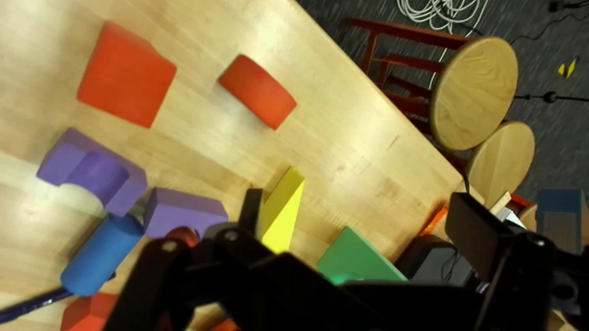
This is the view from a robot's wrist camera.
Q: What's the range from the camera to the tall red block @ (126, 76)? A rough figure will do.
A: Approximately 162 mm.
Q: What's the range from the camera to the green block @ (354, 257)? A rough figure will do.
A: Approximately 465 mm.
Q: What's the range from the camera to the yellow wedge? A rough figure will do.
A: Approximately 372 mm.
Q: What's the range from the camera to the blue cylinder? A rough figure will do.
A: Approximately 311 mm.
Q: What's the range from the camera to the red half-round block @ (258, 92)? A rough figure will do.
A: Approximately 318 mm.
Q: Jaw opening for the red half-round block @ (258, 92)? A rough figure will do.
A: About 37 mm, judging by the image.
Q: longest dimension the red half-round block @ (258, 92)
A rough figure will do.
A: Around 74 mm long.
